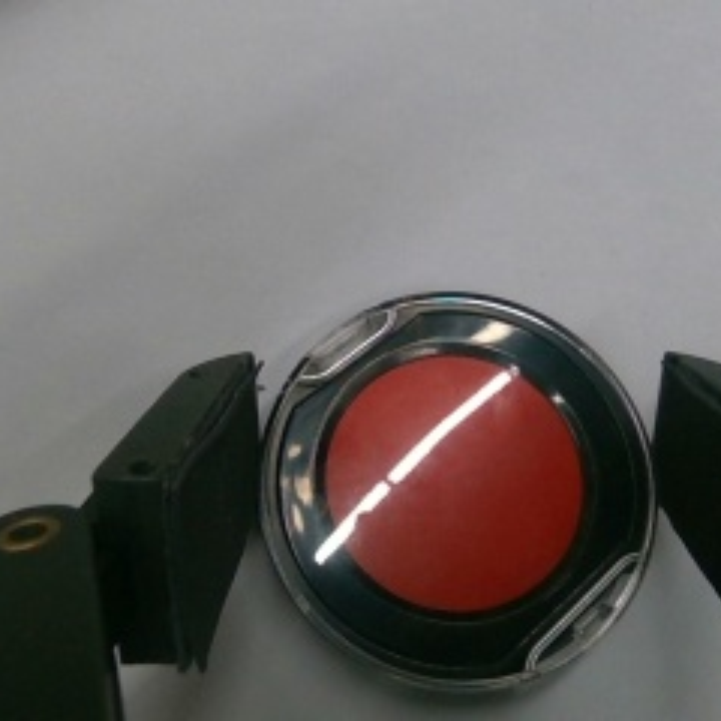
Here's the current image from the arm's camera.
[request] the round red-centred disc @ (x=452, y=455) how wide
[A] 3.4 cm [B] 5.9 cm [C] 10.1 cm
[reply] [A]
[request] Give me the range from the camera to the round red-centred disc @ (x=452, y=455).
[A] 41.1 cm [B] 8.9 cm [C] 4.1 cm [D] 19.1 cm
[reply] [B]
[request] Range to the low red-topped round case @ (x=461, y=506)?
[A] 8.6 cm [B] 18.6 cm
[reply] [A]
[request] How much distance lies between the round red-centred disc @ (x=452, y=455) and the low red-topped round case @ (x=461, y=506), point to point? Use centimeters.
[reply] 0.7 cm
